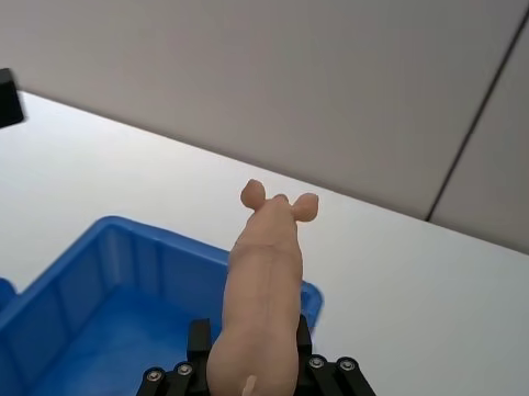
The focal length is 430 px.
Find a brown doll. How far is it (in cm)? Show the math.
Pixel: (252, 361)
Edge pixels: (225, 292), (300, 307)
Size in pixels = √((300 - 225)² + (307 - 292)²) = 76 px
True size ≈ 2.7 cm
Depth = focal length · true size / size in pixels = 430 · 2.7 / 76 = 15.3 cm
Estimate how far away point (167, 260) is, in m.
0.332
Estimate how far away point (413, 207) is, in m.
0.492
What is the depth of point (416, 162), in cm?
46.2
